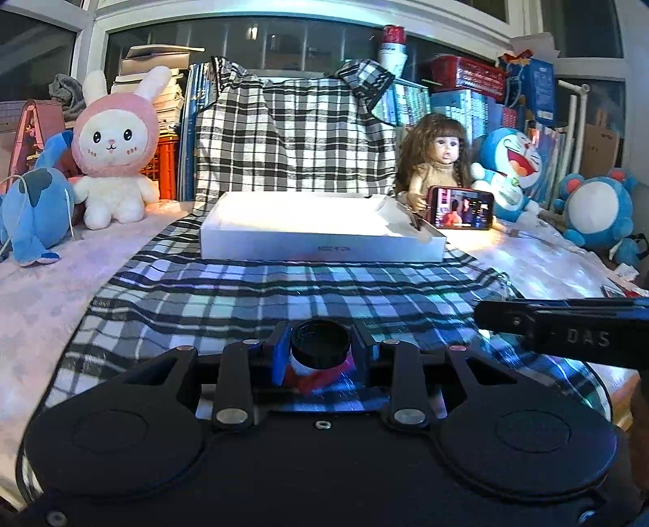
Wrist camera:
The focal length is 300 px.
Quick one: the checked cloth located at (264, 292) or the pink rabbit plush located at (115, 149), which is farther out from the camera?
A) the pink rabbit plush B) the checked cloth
A)

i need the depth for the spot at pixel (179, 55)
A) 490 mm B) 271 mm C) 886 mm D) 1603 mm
A)

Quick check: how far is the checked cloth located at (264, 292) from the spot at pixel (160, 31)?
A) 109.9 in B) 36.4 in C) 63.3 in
B)

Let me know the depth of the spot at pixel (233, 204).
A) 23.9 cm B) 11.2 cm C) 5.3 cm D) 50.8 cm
D)

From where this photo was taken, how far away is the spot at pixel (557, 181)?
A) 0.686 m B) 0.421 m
A)

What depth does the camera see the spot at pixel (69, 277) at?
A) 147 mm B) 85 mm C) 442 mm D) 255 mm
D)

